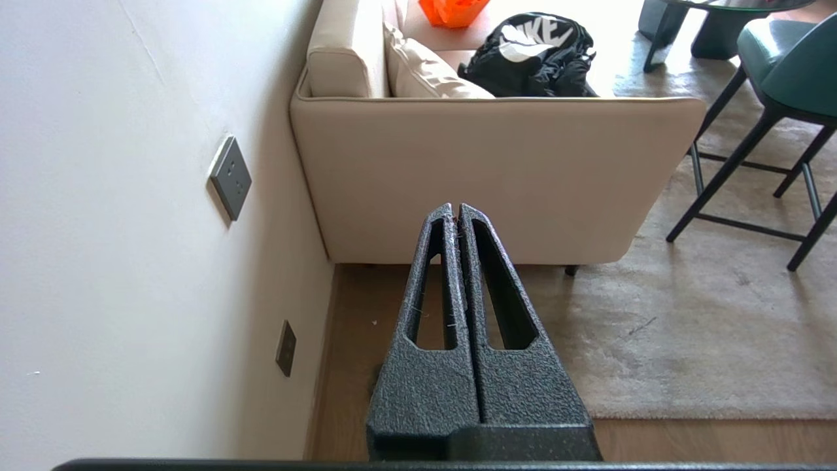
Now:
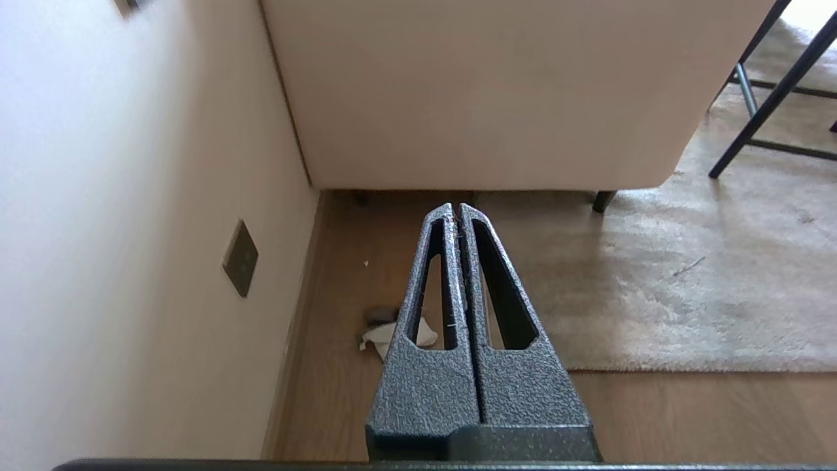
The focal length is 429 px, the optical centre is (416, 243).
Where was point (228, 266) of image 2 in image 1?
[279, 359]
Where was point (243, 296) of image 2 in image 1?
[287, 375]
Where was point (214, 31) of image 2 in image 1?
[271, 199]
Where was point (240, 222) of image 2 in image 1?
[286, 322]
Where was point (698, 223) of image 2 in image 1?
[653, 285]
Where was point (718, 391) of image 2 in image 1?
[657, 435]
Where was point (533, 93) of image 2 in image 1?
[509, 202]
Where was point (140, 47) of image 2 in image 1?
[237, 249]
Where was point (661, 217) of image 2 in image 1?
[623, 280]
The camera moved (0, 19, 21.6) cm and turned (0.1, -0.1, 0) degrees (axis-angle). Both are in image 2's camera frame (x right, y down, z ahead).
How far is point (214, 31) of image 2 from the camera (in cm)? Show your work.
Same point in image 1: (271, 199)
Lens distortion: small
Without the rotation = (271, 199) rotated by (-0.1, 0.1, 0) degrees = (272, 200)
Disparity in y = 200 - 31 = 169 px
Pixels from centre = 200 - 243 = -43 px
Depth = (focal length * move down - pixels from centre * move ahead) / disparity = (429 * 19 - (-43) * 21.6) / 169 = (8151 - (-928.8)) / 169 = 9079.8 / 169 = 53.7 cm
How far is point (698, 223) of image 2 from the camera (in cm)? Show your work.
Same point in image 1: (653, 285)
Lens distortion: small
Without the rotation = (653, 285) rotated by (-0.1, 0.1, 0) degrees = (654, 286)
Disparity in y = 286 - 223 = 63 px
Pixels from centre = 286 - 243 = 43 px
Depth = (focal length * move down - pixels from centre * move ahead) / disparity = (429 * 19 - 43 * 21.6) / 63 = (8151 - 928.8) / 63 = 7222.2 / 63 = 114.6 cm
